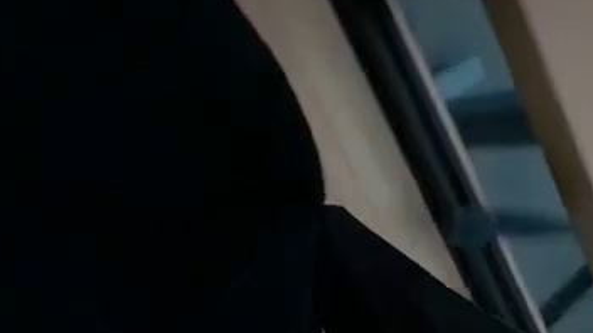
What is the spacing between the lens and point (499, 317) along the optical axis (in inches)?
13.18

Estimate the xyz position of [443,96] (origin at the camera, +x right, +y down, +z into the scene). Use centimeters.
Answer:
(8.2, -3.9, 30.7)

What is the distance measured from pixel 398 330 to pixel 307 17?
24.5cm

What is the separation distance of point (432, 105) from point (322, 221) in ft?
0.74

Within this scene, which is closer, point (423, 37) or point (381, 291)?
point (381, 291)

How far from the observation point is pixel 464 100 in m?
0.31

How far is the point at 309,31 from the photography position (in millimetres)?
288

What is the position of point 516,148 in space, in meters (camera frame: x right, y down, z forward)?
(0.128, -0.011, 0.326)

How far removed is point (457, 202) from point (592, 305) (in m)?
0.12

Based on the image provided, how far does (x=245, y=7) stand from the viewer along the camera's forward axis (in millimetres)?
271

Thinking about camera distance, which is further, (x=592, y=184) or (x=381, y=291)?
(x=592, y=184)

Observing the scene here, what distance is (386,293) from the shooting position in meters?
0.07

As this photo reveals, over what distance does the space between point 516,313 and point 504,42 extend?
0.16 meters

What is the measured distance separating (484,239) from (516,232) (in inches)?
0.79

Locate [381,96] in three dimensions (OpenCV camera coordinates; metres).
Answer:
(0.047, -0.039, 0.306)

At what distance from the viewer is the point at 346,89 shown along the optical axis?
298 millimetres

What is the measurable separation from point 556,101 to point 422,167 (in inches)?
3.19

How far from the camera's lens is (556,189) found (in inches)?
13.19

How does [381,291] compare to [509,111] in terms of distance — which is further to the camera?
[509,111]

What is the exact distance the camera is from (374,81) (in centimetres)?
30.4

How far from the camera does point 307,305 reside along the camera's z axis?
2.74 inches
